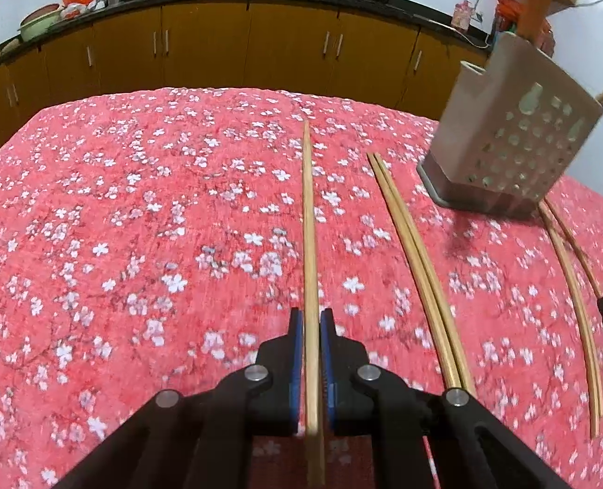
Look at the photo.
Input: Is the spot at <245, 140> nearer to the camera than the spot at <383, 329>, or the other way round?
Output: It looks like the spot at <383, 329> is nearer.
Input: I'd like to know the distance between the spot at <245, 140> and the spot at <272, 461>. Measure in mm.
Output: It comes to 221 millimetres.
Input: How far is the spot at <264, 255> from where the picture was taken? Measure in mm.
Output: 153 millimetres from the camera.
